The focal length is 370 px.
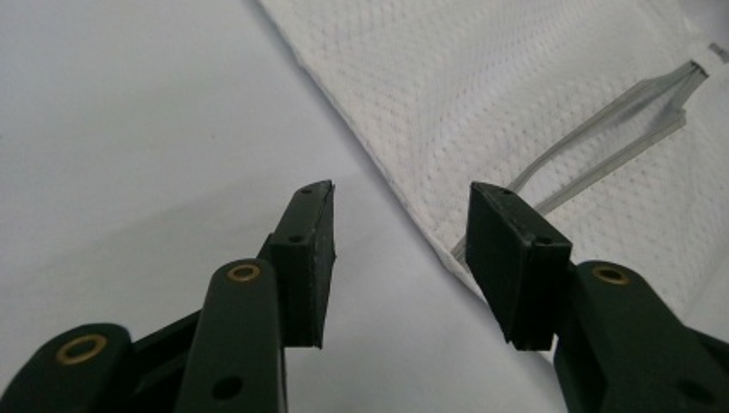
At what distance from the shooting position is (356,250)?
14.7cm

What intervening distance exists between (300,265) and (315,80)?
11.6 centimetres

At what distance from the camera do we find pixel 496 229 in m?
0.089

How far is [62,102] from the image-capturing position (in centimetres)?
14.1

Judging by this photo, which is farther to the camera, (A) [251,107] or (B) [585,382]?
(A) [251,107]

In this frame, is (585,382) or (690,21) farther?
(690,21)

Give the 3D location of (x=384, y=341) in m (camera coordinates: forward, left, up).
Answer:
(0.136, -0.007, -0.049)

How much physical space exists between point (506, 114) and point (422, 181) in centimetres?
6.5

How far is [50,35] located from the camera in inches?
5.88

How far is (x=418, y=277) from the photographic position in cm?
14.9

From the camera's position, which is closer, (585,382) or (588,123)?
(585,382)

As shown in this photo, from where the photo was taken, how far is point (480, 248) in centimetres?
9.9

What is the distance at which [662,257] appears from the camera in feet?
0.590

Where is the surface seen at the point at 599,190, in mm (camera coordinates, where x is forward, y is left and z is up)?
(186, -117, 8)

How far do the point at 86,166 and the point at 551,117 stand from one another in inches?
8.22

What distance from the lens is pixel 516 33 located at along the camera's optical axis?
215mm

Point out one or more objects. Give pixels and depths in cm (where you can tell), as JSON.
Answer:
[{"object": "white mesh bag", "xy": [516, 85]}, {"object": "pale bench", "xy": [129, 129], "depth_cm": 14.3}, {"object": "grey zipper", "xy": [612, 164], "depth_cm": 19.5}]

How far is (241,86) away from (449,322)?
13.1 centimetres
